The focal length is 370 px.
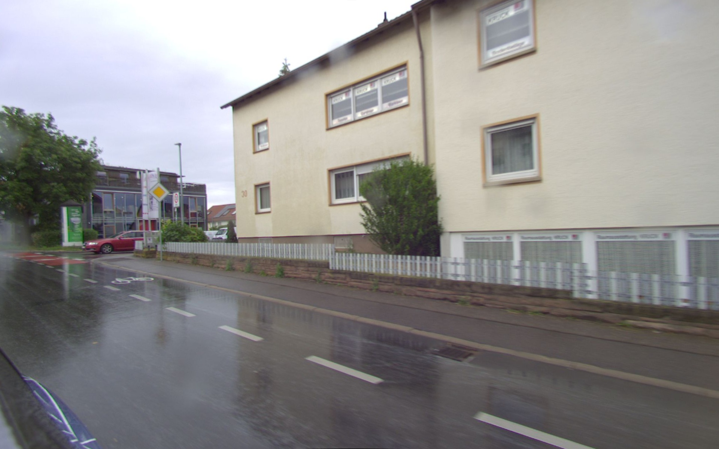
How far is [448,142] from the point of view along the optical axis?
9.70 metres

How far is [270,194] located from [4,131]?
83.9ft

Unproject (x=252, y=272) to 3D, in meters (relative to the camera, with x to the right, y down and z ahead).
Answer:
(-2.91, 1.36, 10.70)

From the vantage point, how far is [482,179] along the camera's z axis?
9.08 m

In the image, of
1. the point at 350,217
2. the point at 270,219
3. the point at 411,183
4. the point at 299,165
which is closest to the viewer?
the point at 411,183

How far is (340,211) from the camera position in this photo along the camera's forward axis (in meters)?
13.7

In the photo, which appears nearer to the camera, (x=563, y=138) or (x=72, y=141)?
(x=563, y=138)

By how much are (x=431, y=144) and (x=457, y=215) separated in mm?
2658

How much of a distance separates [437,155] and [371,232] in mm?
2768

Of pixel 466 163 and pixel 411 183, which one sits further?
pixel 411 183

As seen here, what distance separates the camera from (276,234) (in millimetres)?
16514

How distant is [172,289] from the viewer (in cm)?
1512

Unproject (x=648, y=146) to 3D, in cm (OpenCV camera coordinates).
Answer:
(546, -139, 694)

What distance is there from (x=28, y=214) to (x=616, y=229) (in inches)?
1564

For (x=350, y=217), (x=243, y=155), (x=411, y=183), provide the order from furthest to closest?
(x=243, y=155) → (x=350, y=217) → (x=411, y=183)

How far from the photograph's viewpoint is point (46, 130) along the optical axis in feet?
100

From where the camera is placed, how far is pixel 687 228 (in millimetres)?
6653

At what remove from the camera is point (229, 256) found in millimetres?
11817

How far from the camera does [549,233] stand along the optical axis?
26.9ft

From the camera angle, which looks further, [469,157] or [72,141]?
[72,141]

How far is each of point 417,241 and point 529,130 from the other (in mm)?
3758

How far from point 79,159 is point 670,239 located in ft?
119

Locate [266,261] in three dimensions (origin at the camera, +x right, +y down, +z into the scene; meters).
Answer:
(-2.43, 1.04, 10.34)
